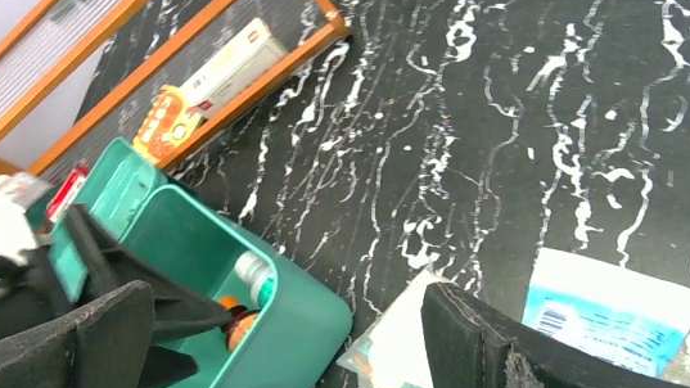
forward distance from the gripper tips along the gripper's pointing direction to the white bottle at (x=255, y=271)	164 millimetres.
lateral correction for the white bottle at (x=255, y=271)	Left.
